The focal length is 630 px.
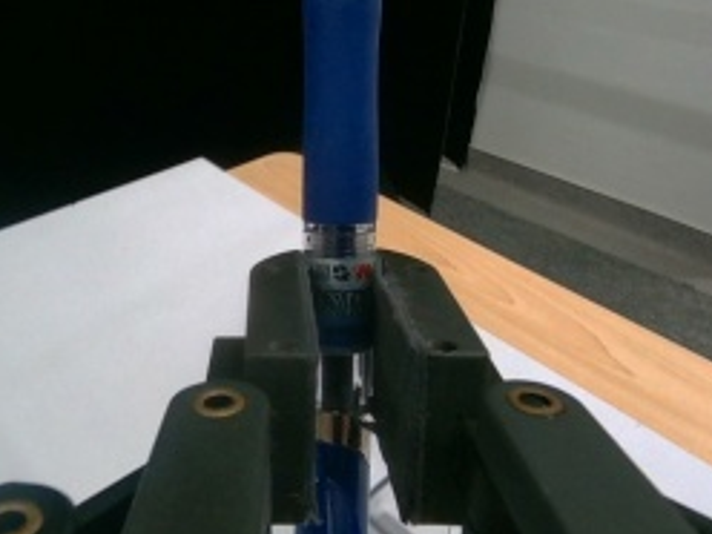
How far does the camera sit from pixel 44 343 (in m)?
0.35

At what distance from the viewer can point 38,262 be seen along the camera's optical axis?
41.2 centimetres

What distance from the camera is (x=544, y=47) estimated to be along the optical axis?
1657 mm

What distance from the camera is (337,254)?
0.10 metres

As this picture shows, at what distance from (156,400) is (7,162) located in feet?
2.13

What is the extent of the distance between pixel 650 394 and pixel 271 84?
3.172 feet

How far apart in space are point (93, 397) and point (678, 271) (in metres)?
1.54

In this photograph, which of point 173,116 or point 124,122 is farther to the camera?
point 173,116

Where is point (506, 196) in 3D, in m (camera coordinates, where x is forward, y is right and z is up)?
(1.846, 0.422, 0.201)

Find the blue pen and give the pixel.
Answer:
[340,142]

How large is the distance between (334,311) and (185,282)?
12.78 inches

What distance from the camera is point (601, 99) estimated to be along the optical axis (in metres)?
1.61

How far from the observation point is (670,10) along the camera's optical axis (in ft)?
4.69

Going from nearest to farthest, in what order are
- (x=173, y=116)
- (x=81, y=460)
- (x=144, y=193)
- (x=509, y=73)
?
(x=81, y=460) < (x=144, y=193) < (x=173, y=116) < (x=509, y=73)

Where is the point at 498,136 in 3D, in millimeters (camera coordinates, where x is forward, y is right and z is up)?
(1861, 402, 377)

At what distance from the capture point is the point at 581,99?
5.391 ft

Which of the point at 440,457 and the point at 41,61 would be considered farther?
the point at 41,61

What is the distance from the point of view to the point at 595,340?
0.41 m
